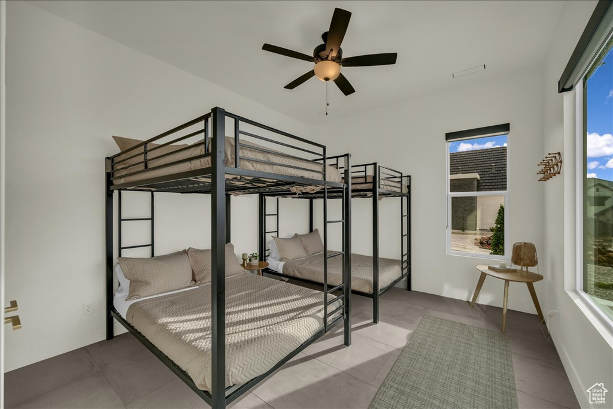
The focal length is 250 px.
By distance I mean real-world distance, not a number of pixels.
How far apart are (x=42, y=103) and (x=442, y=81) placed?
439 cm

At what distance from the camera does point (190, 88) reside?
10.5 ft

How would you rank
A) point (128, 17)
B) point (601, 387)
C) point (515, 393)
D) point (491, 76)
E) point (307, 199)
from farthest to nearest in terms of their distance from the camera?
point (307, 199)
point (491, 76)
point (128, 17)
point (515, 393)
point (601, 387)

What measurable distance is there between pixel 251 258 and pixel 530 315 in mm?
3612

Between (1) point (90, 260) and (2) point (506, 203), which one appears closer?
(1) point (90, 260)

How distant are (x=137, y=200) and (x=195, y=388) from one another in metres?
2.10

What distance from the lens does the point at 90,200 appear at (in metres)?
2.46

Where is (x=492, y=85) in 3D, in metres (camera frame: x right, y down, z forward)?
(2.51, -1.59, 3.38)

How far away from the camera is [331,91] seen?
3695 millimetres

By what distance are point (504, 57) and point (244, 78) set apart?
310 centimetres

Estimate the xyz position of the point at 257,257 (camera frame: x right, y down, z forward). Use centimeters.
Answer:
(-72, 77, 369)

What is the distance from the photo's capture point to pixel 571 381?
73.6 inches

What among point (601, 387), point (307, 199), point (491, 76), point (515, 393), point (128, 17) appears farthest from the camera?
point (307, 199)

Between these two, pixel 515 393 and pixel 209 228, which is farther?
pixel 209 228

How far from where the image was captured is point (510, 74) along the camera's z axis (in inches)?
128

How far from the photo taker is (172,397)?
5.80 ft

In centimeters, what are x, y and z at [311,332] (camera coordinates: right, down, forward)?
(4, 101, 199)

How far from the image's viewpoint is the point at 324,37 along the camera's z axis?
226 centimetres

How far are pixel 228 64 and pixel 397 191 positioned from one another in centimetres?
275

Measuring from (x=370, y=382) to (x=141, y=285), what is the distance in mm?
2168

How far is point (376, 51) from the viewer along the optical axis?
8.93 ft

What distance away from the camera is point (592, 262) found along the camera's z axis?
1773mm

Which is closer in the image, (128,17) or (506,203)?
(128,17)
